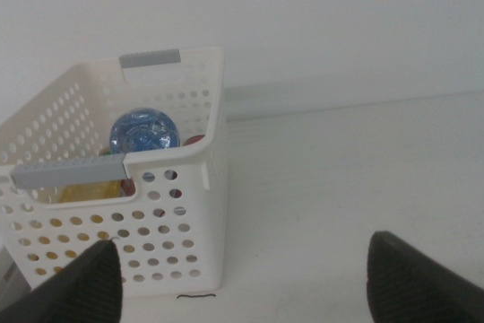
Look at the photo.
Forward distance along the gripper's pointing direction, fingertips to the white perforated plastic dustbin @ <168, 235>? Roughly is fine. -> About 138 millimeters, forward only.
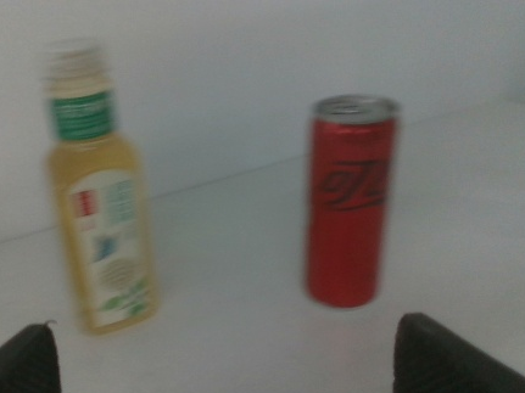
Forward distance along the gripper's pointing direction, fingertips to the tea bottle? Roughly is fine. -> About 247 millimeters, forward only.
